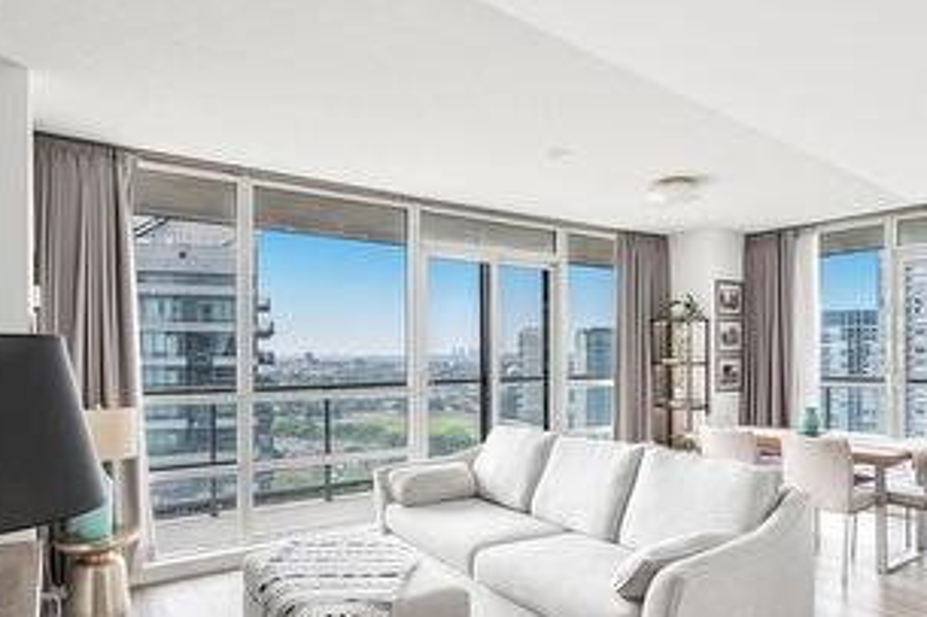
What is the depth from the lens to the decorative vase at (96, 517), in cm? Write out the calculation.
Opposite edges: (111, 477), (70, 540)
Real span across the line of sight ≈ 37.8 cm
Span in the image = √((111 − 70)² + (540 − 477)²) = 75 px
Focal length ≈ 670 px
Depth = focal length × real span / span in the image = 670 × 37.8 / 75 = 337.7 cm
